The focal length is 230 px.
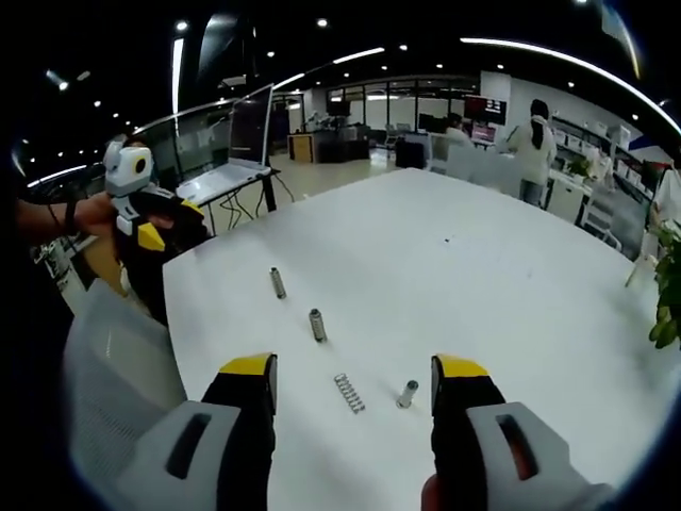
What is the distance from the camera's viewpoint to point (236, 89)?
4.352 m

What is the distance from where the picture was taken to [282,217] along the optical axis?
64.4 cm

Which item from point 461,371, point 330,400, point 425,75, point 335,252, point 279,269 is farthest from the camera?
point 425,75

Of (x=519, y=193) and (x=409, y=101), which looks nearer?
(x=519, y=193)

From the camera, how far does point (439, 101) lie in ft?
14.233

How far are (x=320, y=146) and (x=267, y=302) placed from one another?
5.131 meters

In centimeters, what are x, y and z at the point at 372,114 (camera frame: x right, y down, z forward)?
(65.1, -395.6, 517.0)

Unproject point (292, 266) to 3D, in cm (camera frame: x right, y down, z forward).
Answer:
(-11.4, 1.2, 44.3)

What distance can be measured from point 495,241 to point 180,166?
6729 mm

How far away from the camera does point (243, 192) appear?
3.476 m

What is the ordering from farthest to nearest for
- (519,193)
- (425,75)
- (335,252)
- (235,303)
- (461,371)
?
1. (425,75)
2. (519,193)
3. (335,252)
4. (235,303)
5. (461,371)

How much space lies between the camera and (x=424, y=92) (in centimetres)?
438.6

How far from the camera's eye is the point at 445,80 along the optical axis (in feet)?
12.971

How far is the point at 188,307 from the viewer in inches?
13.79

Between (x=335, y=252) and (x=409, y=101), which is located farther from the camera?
(x=409, y=101)

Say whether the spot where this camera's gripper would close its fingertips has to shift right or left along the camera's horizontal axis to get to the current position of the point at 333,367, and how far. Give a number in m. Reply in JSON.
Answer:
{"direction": "left", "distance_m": 0.024}

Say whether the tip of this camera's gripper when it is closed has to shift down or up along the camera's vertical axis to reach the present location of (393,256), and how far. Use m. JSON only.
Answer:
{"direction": "up", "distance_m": 0.071}

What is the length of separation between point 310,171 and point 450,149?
3659mm

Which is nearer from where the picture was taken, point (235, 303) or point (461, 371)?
point (461, 371)

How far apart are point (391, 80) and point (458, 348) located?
6.560 m

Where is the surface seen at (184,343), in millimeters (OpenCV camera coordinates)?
(-272, 137, 282)

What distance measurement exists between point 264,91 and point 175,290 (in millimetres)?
552

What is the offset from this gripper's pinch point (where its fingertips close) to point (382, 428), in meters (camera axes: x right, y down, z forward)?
(0.033, 0.122, 0.069)

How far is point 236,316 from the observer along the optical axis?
13.23 inches

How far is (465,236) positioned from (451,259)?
0.121 m

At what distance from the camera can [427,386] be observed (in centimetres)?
23.1

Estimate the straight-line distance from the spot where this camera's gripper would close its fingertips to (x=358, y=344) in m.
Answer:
0.175
